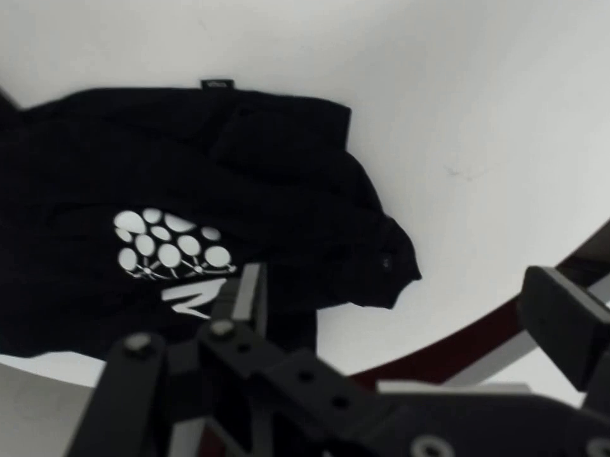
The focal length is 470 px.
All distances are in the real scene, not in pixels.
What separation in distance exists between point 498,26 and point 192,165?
24.6cm

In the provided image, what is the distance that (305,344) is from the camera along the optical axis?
1.387 ft

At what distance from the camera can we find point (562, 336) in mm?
137

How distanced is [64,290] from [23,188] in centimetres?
10.3

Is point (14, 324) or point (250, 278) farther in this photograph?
point (14, 324)

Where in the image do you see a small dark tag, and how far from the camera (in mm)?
(217, 84), 365 mm

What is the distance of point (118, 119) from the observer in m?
0.375

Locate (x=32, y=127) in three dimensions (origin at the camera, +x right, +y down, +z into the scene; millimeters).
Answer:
(-218, -81, 375)

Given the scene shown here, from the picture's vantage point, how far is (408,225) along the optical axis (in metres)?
0.403

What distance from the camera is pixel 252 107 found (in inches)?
13.87

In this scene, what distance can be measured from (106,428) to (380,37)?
0.323 m

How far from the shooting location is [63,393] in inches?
29.74

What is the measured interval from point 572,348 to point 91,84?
1.236 ft

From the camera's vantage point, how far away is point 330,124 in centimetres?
35.7

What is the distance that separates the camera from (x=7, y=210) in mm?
394

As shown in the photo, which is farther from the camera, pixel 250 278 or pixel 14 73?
pixel 14 73

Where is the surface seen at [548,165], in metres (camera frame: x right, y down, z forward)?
(0.193, -0.050, 0.370)
